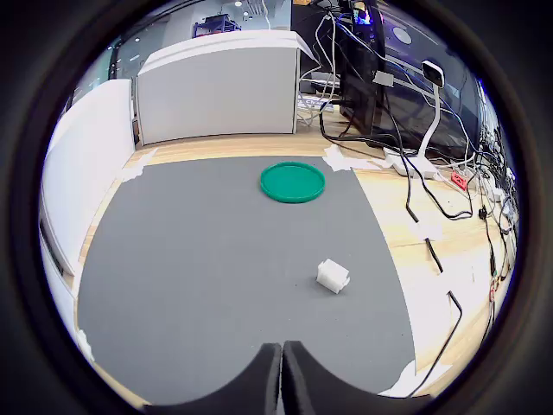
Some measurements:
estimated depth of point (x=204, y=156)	15.2 inches
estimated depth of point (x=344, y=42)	15.1 inches
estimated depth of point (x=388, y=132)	16.3 inches
